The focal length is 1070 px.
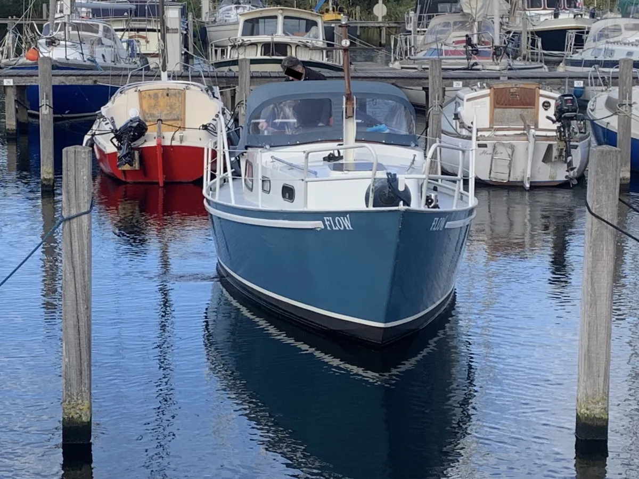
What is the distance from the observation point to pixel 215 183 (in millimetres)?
13844

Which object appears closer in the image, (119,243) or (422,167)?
(422,167)

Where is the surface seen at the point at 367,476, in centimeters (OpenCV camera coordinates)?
(38, 186, 844)

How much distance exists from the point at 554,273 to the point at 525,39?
2482 cm

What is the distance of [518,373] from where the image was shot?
34.8 ft

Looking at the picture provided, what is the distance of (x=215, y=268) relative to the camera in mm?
14820

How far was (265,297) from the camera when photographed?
492 inches

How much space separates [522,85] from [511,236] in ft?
17.1

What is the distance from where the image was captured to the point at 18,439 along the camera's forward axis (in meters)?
8.91

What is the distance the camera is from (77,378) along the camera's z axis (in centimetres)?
814

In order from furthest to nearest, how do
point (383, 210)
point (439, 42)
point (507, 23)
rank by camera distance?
point (507, 23) → point (439, 42) → point (383, 210)

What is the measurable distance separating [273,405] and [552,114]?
13069 millimetres

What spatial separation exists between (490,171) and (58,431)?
44.6ft

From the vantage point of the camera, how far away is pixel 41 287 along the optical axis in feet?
45.1

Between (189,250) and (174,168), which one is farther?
(174,168)

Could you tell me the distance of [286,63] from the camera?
15.3m

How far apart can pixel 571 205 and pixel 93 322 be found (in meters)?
10.6

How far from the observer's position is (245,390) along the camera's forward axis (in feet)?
33.7

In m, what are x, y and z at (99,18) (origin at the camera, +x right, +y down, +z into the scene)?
(-8.04, -8.08, 39.22)

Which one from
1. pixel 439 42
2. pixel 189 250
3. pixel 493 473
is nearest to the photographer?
pixel 493 473

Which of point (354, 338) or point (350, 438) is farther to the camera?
point (354, 338)

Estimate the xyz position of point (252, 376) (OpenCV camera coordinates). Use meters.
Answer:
(-0.67, 1.37, 10.73)

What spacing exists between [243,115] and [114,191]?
2.94 metres
